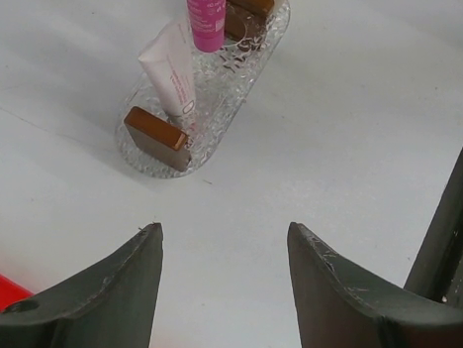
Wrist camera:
Tell me the distance from the viewpoint to the leaning white tube at 170,70. (in inches) Digits only.

12.0

Need to know: does aligning with the leaning white tube at 170,70 require a leftward move of the jaws? Return a boolean.

True

